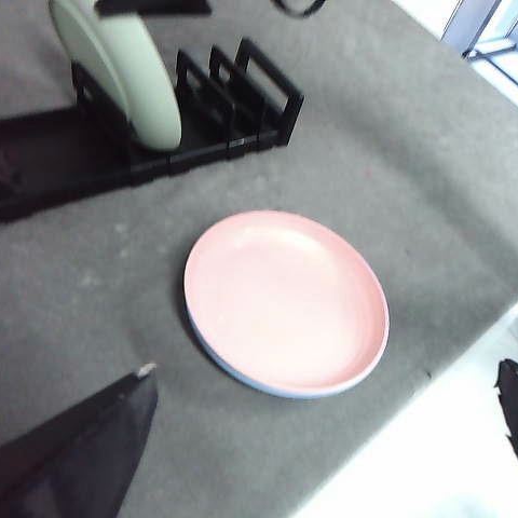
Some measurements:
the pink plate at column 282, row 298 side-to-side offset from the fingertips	Left 48 millimeters.
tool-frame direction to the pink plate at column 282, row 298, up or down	Down.
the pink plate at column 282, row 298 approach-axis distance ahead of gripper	338 millimeters.
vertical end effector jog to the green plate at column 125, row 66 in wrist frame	Up 78 millimeters.
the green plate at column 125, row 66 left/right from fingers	Left 160 millimeters.
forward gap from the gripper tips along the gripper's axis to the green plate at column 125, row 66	308 millimeters.
